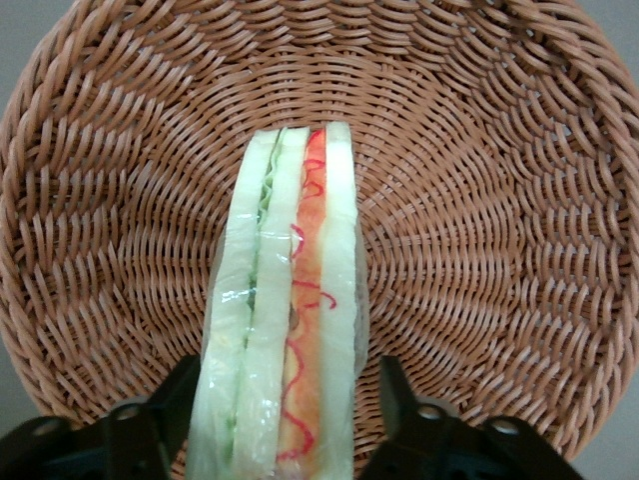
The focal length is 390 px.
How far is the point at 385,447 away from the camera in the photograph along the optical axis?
0.294ft

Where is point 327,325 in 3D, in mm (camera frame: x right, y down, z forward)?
(2, 26, 125)

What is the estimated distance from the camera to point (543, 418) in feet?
0.615

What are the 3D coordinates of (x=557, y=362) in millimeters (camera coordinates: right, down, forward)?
(115, 57, 188)

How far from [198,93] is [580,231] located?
7.77 inches

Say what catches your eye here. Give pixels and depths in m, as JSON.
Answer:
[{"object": "sandwich", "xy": [286, 311], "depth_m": 0.126}]

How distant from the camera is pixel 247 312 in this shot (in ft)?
0.417

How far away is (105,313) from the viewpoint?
20.7cm

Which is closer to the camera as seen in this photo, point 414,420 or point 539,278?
point 414,420

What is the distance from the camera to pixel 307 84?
19.1cm

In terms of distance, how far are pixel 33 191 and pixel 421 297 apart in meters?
0.193

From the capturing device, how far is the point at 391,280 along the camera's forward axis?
0.682ft

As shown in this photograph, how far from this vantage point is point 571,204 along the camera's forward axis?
180mm

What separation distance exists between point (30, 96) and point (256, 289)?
4.89 inches

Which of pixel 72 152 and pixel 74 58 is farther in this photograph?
pixel 72 152

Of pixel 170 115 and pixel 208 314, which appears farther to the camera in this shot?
pixel 170 115

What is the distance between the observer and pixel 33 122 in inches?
6.19

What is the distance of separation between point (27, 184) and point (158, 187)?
55 millimetres
